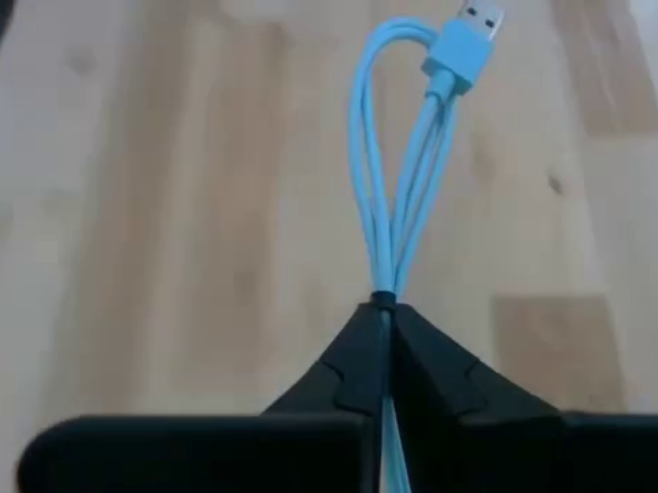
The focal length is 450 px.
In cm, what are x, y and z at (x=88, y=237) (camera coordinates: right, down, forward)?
(-9.9, -0.4, 18.5)

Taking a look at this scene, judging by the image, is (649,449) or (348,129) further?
(348,129)

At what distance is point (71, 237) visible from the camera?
0.19 meters

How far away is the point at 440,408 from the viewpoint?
6.3 centimetres

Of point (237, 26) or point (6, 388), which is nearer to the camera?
point (6, 388)

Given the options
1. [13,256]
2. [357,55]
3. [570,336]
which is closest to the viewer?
[570,336]

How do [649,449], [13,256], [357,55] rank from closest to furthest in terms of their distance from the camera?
1. [649,449]
2. [13,256]
3. [357,55]

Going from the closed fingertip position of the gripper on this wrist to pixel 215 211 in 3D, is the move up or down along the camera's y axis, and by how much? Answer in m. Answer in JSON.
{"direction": "up", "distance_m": 0.035}

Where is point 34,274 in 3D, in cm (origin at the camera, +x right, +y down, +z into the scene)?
(-11.8, 1.1, 18.1)

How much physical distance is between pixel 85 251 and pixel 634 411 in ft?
0.71

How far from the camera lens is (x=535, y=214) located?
0.18 meters

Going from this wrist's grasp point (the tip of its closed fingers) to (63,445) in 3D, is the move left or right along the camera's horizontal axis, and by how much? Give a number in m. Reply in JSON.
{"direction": "left", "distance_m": 0.036}

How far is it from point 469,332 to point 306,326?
2.42 inches

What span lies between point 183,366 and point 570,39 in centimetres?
22.9

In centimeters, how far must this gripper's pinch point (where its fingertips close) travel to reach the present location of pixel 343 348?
3.1

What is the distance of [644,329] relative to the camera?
0.16m

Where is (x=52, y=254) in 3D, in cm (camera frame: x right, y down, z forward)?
(-11.2, 0.3, 18.4)

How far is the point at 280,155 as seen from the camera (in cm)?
19.5

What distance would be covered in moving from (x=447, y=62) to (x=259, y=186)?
98mm

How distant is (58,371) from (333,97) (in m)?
0.16

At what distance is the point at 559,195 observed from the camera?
182mm

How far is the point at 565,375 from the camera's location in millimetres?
157

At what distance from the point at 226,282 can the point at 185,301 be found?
0.056 feet

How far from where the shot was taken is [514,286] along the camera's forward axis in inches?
6.67

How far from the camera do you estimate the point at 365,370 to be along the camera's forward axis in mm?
71

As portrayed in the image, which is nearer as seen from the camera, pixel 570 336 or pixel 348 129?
pixel 570 336

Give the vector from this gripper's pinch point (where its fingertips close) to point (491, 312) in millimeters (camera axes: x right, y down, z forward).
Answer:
(48, 5, 58)
